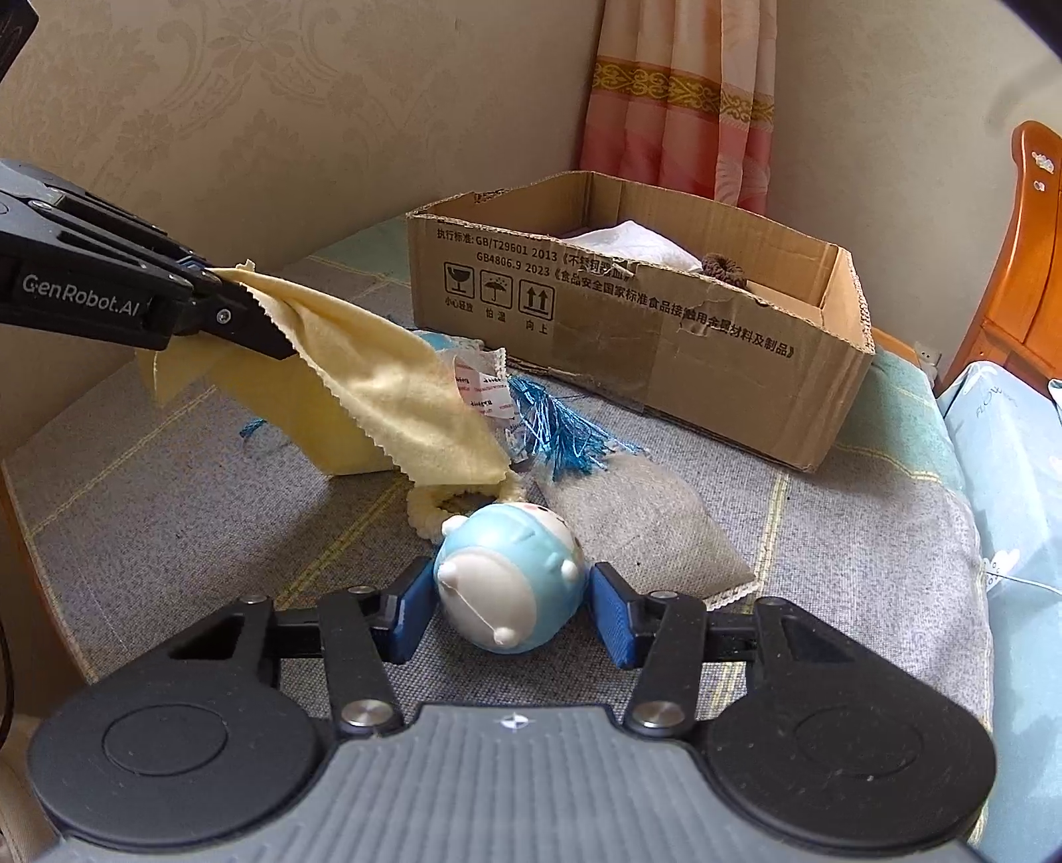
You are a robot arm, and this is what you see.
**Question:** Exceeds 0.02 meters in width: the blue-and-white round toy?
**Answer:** yes

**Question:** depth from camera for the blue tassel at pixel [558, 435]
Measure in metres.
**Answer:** The blue tassel at pixel [558, 435] sits about 0.212 meters away.

